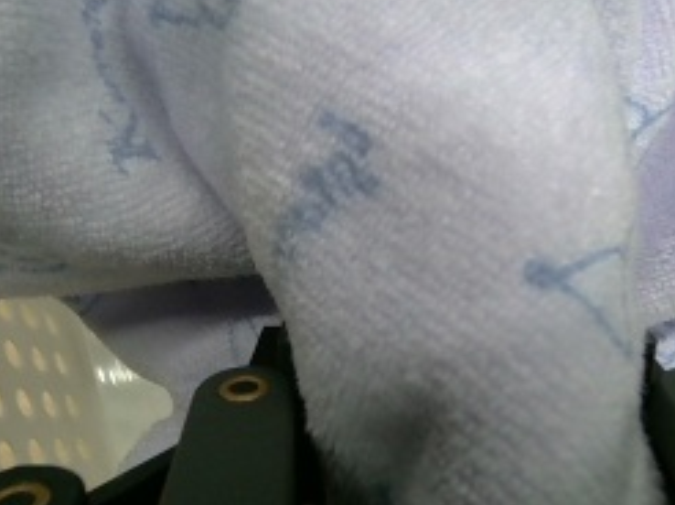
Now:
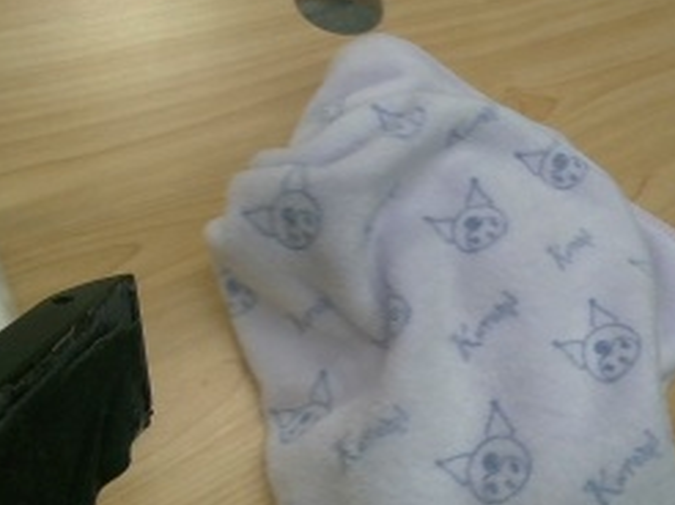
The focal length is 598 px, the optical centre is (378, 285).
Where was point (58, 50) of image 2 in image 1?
out of view
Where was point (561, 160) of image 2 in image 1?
out of view
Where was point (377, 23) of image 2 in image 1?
out of view
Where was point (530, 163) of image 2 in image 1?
out of view
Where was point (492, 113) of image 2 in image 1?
out of view
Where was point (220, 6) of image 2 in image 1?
out of view
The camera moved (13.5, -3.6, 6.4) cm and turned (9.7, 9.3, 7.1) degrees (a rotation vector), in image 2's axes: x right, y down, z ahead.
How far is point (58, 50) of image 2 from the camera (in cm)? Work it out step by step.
Match in image 1: out of view, so can't triangulate
Depth by eye ~ 27.4 cm
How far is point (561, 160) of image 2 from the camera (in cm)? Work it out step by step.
Match in image 1: out of view, so can't triangulate
Depth by eye ~ 22.9 cm
